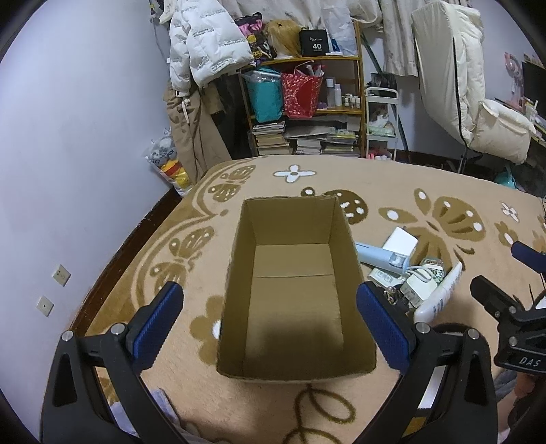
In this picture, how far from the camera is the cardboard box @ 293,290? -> Close to 31.7 centimeters.
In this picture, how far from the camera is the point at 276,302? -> Close to 30.5 centimeters.
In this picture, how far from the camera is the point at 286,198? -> Close to 31.4 centimeters.
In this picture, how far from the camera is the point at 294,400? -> Close to 19.6 centimeters.
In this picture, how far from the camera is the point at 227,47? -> Close to 65.4 centimeters.
